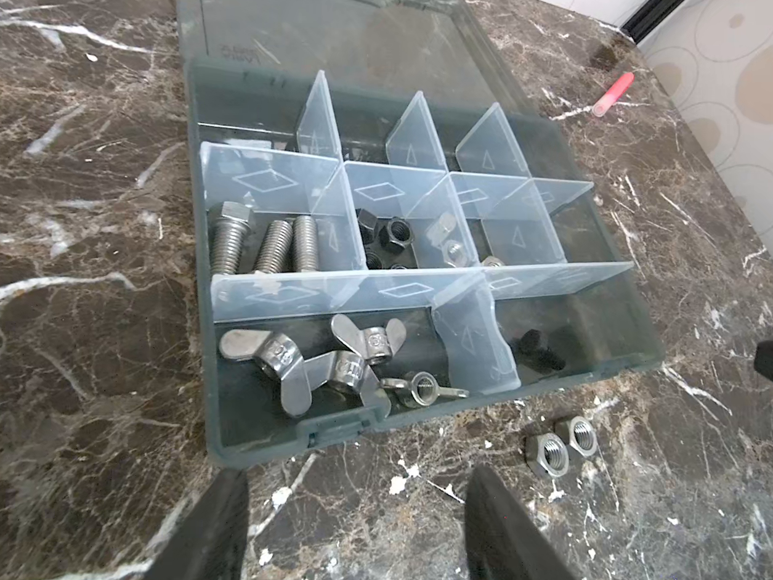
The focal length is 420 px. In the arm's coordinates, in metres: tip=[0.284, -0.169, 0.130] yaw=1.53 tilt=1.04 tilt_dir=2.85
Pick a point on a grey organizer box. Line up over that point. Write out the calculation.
Grey organizer box: at (358, 101)
Where the gripper would land: (246, 507)
Gap right in the picture ≈ 0.038 m
Gap up in the picture ≈ 0.224 m
Picture right, in the arm's axes = (cos(yaw), sin(yaw)) = (cos(1.53), sin(1.53)) = (0.041, 0.999)
Picture up, in the arm's axes = (-sin(yaw), cos(yaw)) = (-0.999, 0.041)
Move = gap right × picture right + gap up × picture up = 0.038 × (0.041, 0.999) + 0.224 × (-0.999, 0.041) = (-0.222, 0.047) m
Goal = tip + move = (0.284, -0.169) + (-0.222, 0.047) = (0.062, -0.122) m
Distance to move = √((-0.222)² + 0.047²) = 0.227 m
Lined up before the move (within 0.02 m)? 0.227 ≥ 0.02, so no
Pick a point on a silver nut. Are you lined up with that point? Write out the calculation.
Silver nut: at (547, 455)
Where the gripper would land: (246, 507)
Gap right in the picture ≈ 0.188 m
Gap up in the picture ≈ 0.027 m
Picture right, in the arm's axes = (cos(yaw), sin(yaw)) = (cos(1.53), sin(1.53)) = (0.041, 0.999)
Picture up, in the arm's axes = (-sin(yaw), cos(yaw)) = (-0.999, 0.041)
Move = gap right × picture right + gap up × picture up = 0.188 × (0.041, 0.999) + 0.027 × (-0.999, 0.041) = (-0.019, 0.189) m
Goal = tip + move = (0.284, -0.169) + (-0.019, 0.189) = (0.265, 0.020) m
Distance to move = √((-0.019)² + 0.189²) = 0.190 m
Lined up (within 0.02 m)? 0.190 ≥ 0.02, so no
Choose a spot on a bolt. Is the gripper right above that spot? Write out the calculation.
Bolt: at (231, 214)
Where the gripper would land: (246, 507)
Gap right in the picture ≈ -0.030 m
Gap up in the picture ≈ 0.127 m
Picture right, in the arm's axes = (cos(yaw), sin(yaw)) = (cos(1.53), sin(1.53)) = (0.041, 0.999)
Picture up, in the arm's axes = (-sin(yaw), cos(yaw)) = (-0.999, 0.041)
Move = gap right × picture right + gap up × picture up = -0.030 × (0.041, 0.999) + 0.127 × (-0.999, 0.041) = (-0.128, -0.025) m
Goal = tip + move = (0.284, -0.169) + (-0.128, -0.025) = (0.156, -0.194) m
Distance to move = √((-0.128)² + (-0.025)²) = 0.130 m
Lined up (within 0.02 m)? 0.130 ≥ 0.02, so no
